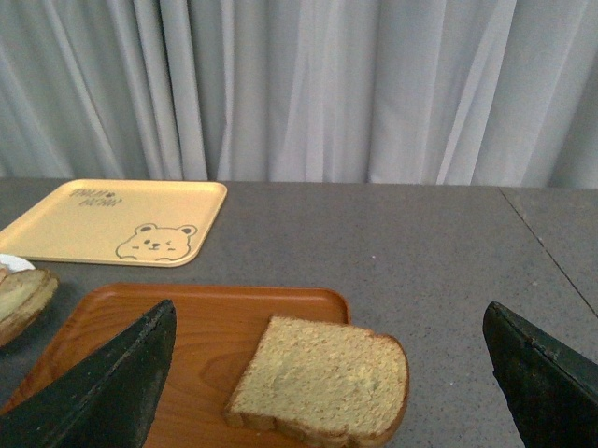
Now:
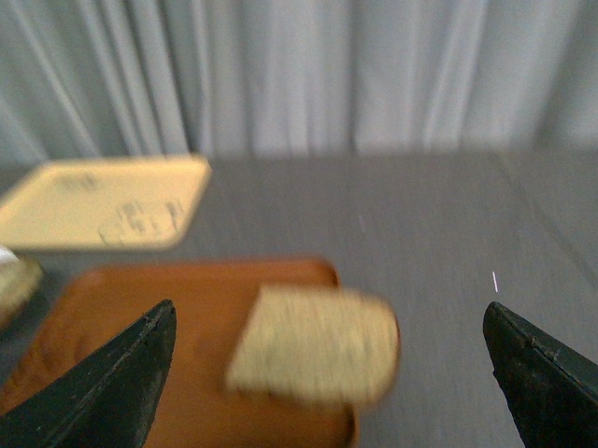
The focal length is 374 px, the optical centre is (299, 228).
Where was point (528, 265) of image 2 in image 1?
hidden
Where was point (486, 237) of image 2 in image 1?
hidden
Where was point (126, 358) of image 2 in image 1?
on the gripper
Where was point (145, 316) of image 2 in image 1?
on the gripper
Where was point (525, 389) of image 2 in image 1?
on the gripper
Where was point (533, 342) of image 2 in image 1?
on the gripper
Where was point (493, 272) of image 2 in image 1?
hidden
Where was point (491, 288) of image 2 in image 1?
hidden
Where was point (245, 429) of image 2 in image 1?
out of view
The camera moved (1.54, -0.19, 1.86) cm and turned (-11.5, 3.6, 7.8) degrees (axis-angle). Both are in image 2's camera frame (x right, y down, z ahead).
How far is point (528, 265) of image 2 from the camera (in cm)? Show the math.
Match in image 1: hidden, so can't triangulate
Depth by eye ≈ 38.0 cm
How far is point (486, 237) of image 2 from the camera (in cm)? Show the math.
Match in image 1: hidden, so can't triangulate
Depth by eye ≈ 40.9 cm
